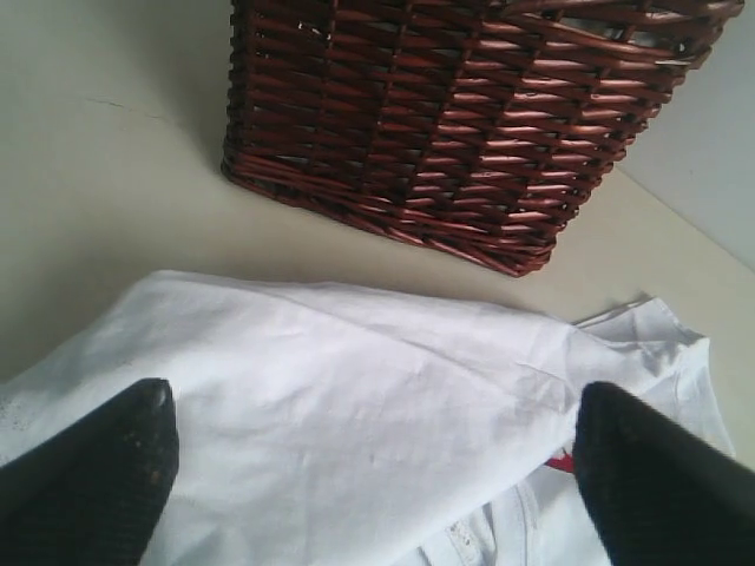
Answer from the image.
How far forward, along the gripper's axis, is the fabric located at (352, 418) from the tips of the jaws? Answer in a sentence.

The gripper's remaining advance to be level with the fabric located at (352, 418) is 0.158 meters.

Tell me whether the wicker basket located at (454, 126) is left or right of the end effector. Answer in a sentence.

Relative to the end effector, the wicker basket located at (454, 126) falls on the right.

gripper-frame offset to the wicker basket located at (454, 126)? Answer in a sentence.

The fingertips will meet the wicker basket located at (454, 126) after a gripper-frame move of 0.052 meters right, 0.023 meters up and 0.263 meters forward.

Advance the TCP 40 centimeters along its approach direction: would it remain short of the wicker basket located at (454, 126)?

no

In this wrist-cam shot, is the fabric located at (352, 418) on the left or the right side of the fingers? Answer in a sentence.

To grasp the fabric located at (352, 418), the jaws have to slide left.

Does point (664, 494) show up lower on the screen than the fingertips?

Yes.

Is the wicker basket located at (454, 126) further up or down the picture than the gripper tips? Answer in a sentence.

In the picture, the wicker basket located at (454, 126) appears further up.

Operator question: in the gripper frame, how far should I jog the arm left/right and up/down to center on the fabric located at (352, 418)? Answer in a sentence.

Aligning the claw with the fabric located at (352, 418) in the end effector's frame takes 0.010 meters left and 0.114 meters down.

